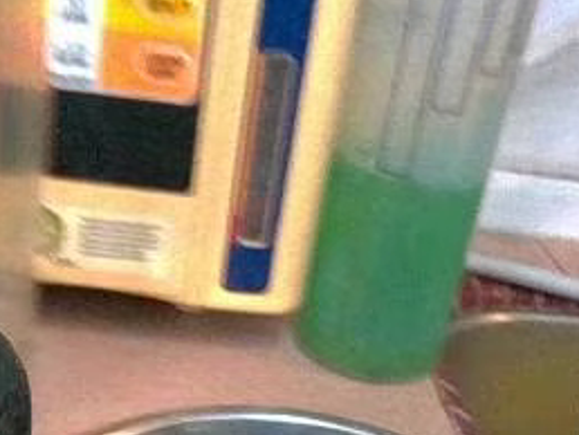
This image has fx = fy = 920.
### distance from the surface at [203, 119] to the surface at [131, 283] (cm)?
Approximately 6.6 centimeters.

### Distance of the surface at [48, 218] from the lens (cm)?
Approximately 31.5 centimeters.

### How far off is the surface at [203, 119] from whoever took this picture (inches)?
Approximately 12.1 inches.

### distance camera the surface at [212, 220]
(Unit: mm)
Approximately 321 millimeters.

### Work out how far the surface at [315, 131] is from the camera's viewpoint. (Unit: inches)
Approximately 12.3 inches.

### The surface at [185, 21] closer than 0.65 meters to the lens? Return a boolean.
True

